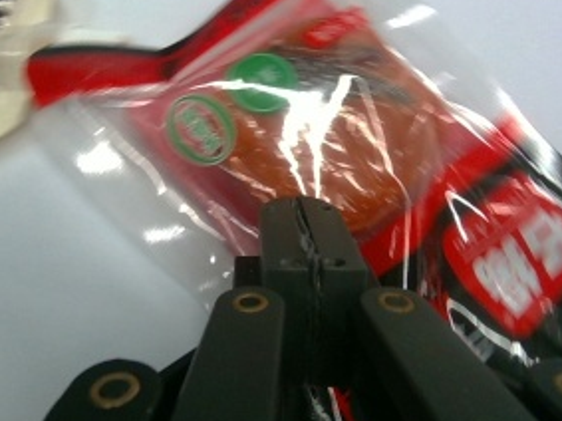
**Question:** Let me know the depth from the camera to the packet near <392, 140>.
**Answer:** approx. 106 mm

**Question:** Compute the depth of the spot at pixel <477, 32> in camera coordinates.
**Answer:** approx. 159 mm

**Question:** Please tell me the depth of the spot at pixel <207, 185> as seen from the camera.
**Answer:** approx. 105 mm

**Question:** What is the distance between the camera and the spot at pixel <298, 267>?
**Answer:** approx. 79 mm

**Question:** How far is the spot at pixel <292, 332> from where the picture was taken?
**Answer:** approx. 79 mm

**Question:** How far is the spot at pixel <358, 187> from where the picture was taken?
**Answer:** approx. 104 mm

